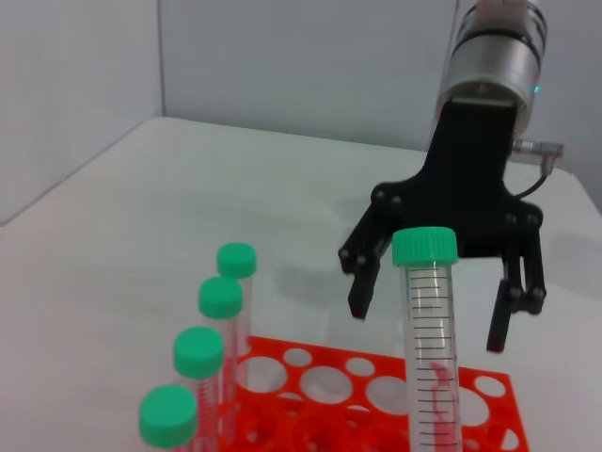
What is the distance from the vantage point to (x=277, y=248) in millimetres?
524

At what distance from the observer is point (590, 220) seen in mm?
639

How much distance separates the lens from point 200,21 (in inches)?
28.95

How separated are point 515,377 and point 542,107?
0.46 metres

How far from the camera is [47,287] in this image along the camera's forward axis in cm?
44.1

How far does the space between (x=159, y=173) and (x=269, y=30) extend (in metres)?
0.24

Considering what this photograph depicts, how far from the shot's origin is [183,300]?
44.4cm

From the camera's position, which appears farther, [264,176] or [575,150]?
[575,150]

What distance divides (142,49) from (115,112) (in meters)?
0.10

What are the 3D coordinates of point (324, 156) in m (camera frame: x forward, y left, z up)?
(0.729, -0.038, 0.092)

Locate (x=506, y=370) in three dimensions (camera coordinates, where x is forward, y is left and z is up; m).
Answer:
(0.409, -0.150, -0.101)

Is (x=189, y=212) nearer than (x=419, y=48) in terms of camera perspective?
Yes

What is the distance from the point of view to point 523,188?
704 mm

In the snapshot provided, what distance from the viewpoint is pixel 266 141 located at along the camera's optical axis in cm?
75.7

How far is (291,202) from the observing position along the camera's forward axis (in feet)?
1.99

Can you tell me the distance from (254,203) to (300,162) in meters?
0.13

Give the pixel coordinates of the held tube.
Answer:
[429,311]

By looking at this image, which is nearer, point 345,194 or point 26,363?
point 26,363
